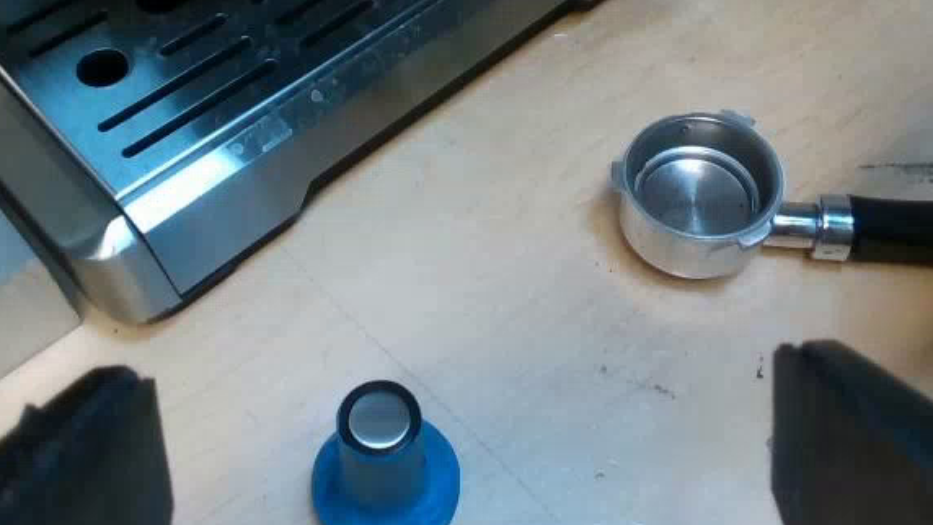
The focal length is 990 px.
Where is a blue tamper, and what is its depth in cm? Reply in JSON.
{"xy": [387, 475], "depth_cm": 29.1}
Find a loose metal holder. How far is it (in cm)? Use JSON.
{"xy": [702, 191], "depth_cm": 39.0}
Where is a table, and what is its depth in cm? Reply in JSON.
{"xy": [568, 393], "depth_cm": 36.2}
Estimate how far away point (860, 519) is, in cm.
9.9
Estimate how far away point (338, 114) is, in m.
0.372
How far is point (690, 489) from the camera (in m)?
0.345
